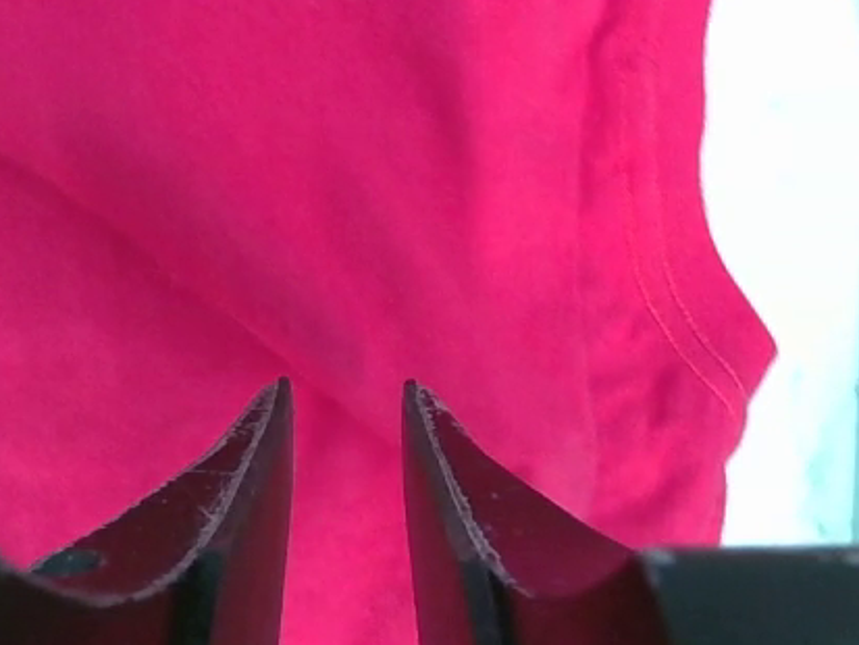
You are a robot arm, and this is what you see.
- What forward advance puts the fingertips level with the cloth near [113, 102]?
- ~5.4 cm
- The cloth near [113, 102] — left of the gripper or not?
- Yes
